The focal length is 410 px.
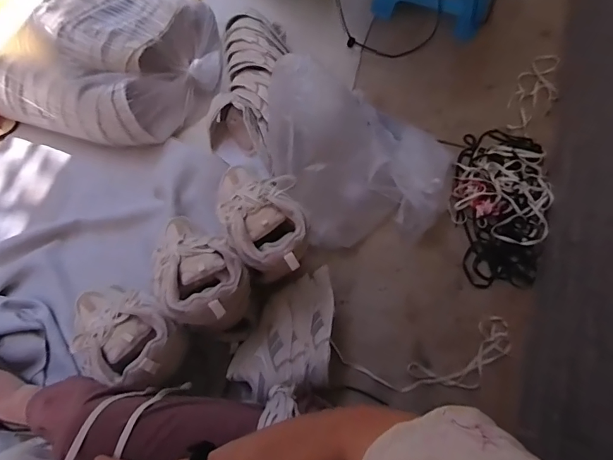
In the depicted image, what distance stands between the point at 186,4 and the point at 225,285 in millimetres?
743

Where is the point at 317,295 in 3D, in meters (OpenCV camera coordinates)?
(0.022, 0.132, 0.835)

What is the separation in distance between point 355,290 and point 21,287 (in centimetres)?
75.0

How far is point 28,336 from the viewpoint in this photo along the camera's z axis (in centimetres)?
86.5

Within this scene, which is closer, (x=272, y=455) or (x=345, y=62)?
(x=272, y=455)

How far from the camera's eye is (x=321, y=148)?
900mm

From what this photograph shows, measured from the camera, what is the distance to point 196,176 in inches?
39.95

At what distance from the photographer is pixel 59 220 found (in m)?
1.017

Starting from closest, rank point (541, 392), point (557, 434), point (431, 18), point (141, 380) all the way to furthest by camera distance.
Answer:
point (141, 380), point (557, 434), point (541, 392), point (431, 18)

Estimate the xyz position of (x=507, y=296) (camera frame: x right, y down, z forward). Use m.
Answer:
(0.460, 0.152, 0.951)

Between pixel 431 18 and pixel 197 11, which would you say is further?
pixel 431 18

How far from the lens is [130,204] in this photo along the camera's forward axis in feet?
3.422

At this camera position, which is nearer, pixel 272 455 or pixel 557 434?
pixel 272 455

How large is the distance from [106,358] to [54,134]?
0.728 meters

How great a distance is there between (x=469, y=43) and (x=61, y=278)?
1.258 m

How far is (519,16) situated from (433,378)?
1118mm

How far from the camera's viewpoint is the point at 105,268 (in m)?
0.934

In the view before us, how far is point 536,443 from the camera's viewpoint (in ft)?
2.438

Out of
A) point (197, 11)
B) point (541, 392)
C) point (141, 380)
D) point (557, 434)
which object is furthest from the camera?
point (197, 11)

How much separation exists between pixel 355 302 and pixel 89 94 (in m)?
0.769

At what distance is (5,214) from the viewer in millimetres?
1007

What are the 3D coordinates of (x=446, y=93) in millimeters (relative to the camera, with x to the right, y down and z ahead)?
(389, -380, 1151)

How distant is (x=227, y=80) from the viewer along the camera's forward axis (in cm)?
110.7
